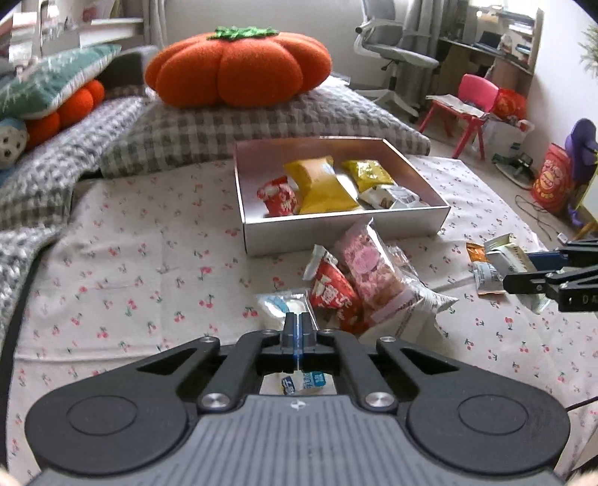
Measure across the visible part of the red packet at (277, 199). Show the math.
True span ≈ 3.7 cm
Opposite edges: (266, 206), (294, 191)
Apparent span = √((294 − 266)² + (206 − 191)²) = 32 px
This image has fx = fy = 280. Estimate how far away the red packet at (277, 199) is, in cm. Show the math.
Distance from the camera = focal length × true span / apparent span = 280 × 3.7 / 32 = 32.4 cm
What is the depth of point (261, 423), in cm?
5.3
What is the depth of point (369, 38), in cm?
139.7
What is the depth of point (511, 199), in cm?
108.9
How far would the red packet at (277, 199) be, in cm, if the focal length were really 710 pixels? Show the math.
Distance from the camera = focal length × true span / apparent span = 710 × 3.7 / 32 = 82.1 cm
